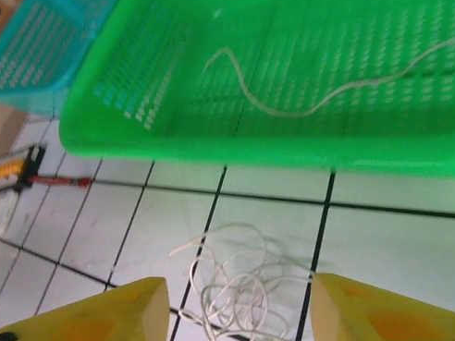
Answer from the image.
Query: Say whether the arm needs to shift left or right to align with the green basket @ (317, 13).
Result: right
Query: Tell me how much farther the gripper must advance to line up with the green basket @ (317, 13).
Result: 0.291 meters
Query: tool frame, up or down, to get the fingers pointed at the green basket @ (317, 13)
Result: up
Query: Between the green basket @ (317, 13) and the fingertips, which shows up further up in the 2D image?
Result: the green basket @ (317, 13)
